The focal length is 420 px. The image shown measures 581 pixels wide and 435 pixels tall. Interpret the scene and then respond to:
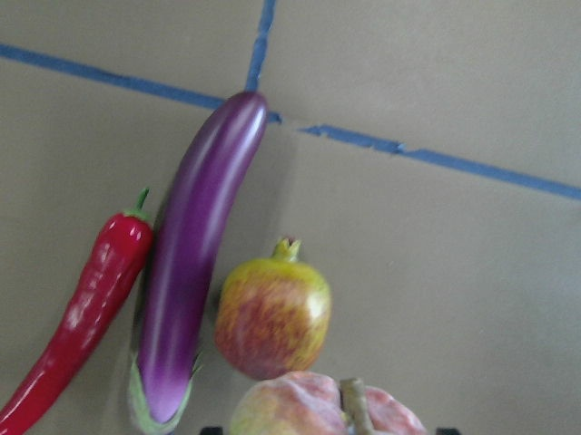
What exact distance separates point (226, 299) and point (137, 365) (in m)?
0.080

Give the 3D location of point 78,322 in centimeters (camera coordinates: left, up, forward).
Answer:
(13.9, -6.9, 27.3)

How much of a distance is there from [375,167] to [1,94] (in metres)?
0.280

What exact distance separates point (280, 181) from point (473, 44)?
0.196 m

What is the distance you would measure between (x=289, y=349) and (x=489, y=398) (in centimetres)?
18.7

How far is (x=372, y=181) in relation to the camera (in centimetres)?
32.5

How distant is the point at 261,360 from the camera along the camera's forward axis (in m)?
0.240

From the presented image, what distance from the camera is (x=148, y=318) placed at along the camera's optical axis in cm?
27.2

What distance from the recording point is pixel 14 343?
29.0 centimetres

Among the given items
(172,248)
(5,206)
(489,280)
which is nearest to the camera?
(172,248)

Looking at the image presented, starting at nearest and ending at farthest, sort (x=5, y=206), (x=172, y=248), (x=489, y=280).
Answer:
(x=172, y=248), (x=5, y=206), (x=489, y=280)

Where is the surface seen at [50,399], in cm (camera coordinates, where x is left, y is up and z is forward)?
(15.7, -12.0, 27.3)

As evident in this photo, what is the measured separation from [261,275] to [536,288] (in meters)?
0.231

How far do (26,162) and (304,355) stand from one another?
0.778 ft

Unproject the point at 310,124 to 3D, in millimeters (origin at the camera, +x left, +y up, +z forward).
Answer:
(-15, 71, 324)

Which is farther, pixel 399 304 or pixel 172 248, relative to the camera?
pixel 399 304

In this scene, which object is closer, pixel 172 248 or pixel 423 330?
pixel 172 248

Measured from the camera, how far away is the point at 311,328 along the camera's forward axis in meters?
0.242

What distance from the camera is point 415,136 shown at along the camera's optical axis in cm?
33.2

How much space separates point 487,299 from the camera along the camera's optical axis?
32.9 cm

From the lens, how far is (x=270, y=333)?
23.7cm

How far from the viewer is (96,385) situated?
0.293m
